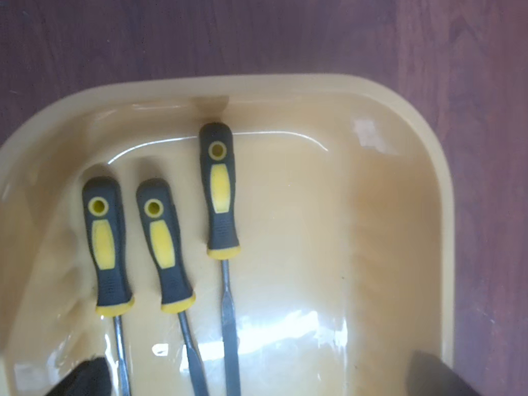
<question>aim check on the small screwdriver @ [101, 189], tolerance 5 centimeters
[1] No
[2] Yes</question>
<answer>1</answer>
